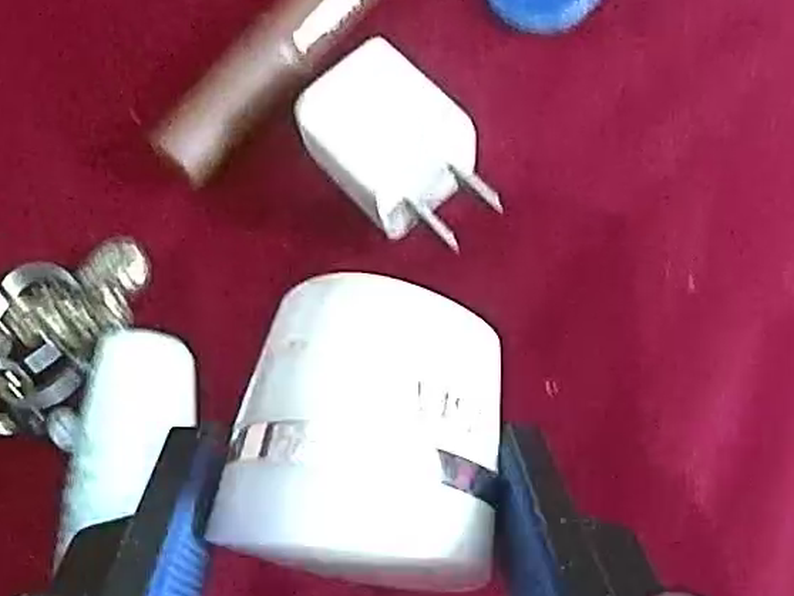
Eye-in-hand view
1. How broad is the white jar at [369, 421]?
3.3 cm
2. From the camera's point of view, which is nearer: the white charger plug at [376, 120] or the white jar at [369, 421]?
The white jar
